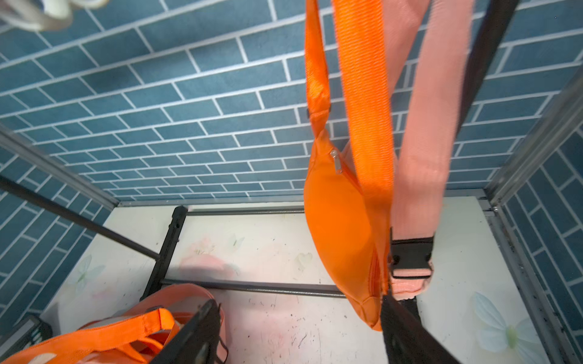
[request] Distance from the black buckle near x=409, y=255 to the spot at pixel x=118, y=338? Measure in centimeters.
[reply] about 47.5 cm
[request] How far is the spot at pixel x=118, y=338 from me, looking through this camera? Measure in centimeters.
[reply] about 34.8 cm
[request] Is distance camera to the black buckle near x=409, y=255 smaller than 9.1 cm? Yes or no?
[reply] no
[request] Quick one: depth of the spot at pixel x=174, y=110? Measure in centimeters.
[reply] about 43.1 cm
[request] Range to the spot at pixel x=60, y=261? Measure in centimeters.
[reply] about 63.8 cm
